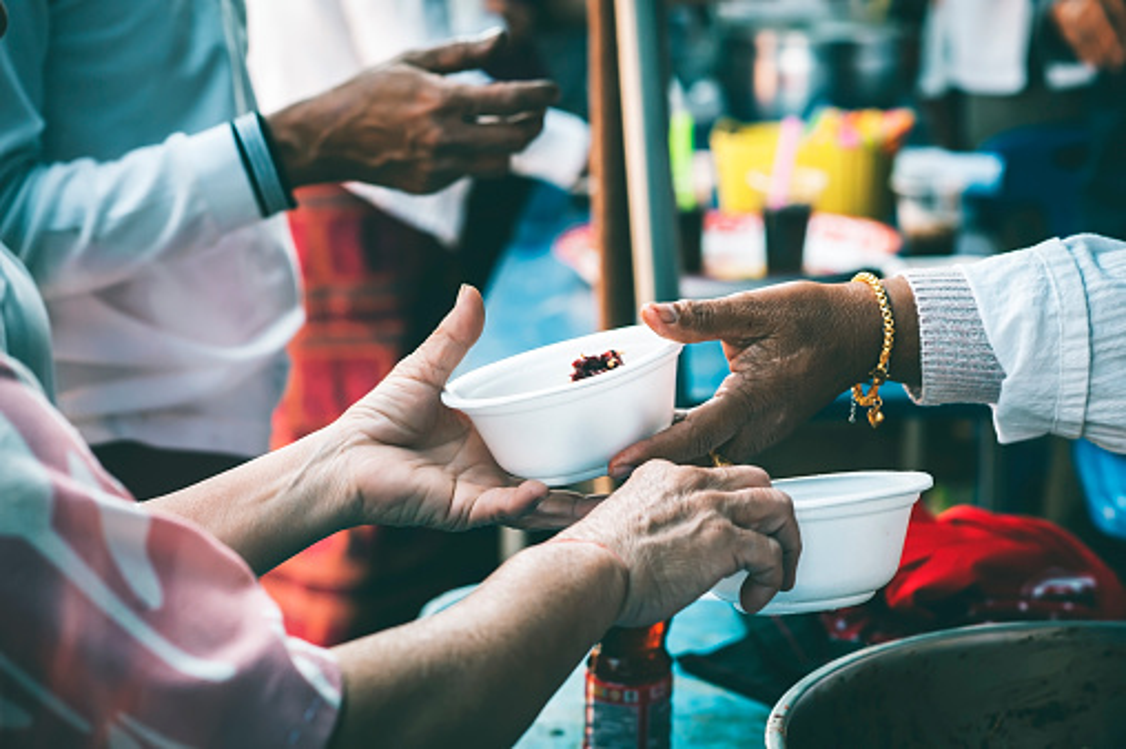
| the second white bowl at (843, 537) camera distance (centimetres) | 92 |
